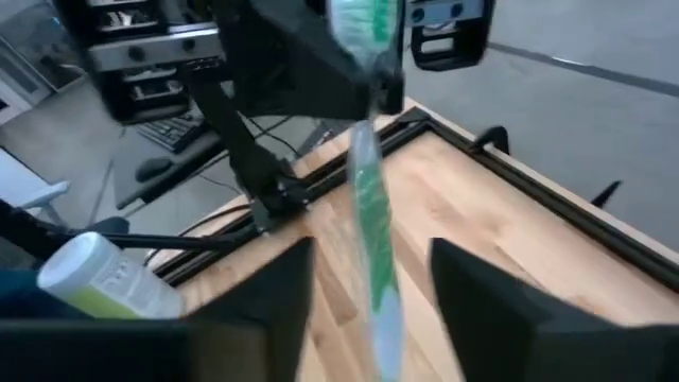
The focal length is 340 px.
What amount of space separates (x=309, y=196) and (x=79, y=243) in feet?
1.348

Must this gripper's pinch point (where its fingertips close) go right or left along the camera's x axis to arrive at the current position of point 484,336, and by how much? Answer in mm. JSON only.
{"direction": "right", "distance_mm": 20}

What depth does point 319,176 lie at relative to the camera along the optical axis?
2.530 ft

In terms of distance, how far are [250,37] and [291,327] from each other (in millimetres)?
104

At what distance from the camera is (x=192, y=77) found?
15.1cm

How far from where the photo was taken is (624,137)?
61.14 inches

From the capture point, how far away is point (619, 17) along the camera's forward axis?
85.09 inches

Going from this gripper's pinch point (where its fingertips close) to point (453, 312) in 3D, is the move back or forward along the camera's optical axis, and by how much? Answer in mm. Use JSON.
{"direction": "back", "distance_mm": 21}

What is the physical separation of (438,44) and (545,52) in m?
2.553

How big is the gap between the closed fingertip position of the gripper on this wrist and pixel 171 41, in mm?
114

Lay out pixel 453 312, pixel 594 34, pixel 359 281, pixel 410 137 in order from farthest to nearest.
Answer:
pixel 594 34, pixel 410 137, pixel 359 281, pixel 453 312

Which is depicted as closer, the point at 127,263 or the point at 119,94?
the point at 119,94

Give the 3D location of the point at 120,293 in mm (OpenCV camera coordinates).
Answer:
(-360, 166, 563)

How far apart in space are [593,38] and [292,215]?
7.863 ft

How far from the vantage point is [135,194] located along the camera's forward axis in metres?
0.982

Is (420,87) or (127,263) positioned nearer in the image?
(127,263)

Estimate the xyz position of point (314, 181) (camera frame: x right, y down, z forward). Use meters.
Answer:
(-0.056, -0.023, 0.767)

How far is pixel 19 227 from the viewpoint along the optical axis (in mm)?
549

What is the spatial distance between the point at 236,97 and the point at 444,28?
0.114 m

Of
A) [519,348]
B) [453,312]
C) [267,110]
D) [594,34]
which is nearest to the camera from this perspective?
[519,348]

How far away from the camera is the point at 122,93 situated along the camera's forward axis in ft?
0.490

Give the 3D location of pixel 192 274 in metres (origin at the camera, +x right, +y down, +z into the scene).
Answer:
(-0.313, 0.174, 0.731)

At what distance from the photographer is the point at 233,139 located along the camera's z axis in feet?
1.939

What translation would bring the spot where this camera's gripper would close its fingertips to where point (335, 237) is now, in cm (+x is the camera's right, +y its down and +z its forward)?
(-1.8, 6.5, 53.6)

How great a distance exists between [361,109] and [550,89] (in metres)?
2.310

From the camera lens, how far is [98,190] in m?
2.729

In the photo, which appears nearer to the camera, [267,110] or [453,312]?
[453,312]
